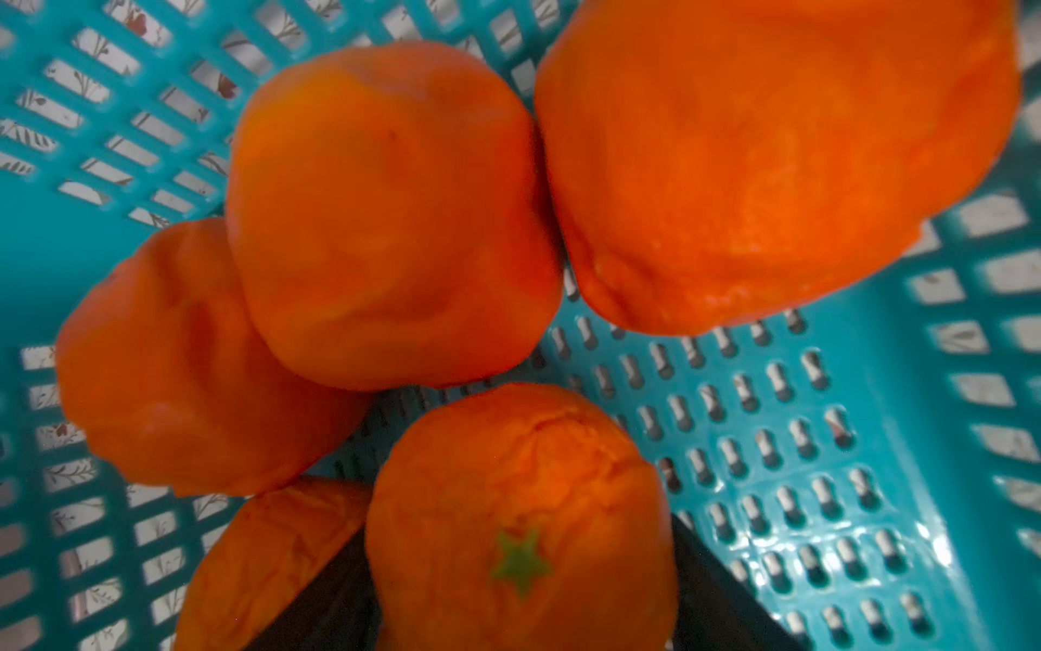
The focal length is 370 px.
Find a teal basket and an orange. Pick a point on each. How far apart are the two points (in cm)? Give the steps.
Teal basket: pixel (836, 428), depth: about 9.8 cm
Orange: pixel (518, 534), depth: about 6.0 cm
Gap in the image plane: about 8.5 cm
Depth gap = 9.8 - 6.0 = 3.8 cm
Total distance = sqrt(gap in the image plane^2 + depth gap^2) = sqrt(8.5^2 + 3.8^2) = 9.3 cm
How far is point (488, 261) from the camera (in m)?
0.066
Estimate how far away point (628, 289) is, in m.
0.066
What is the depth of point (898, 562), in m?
0.095
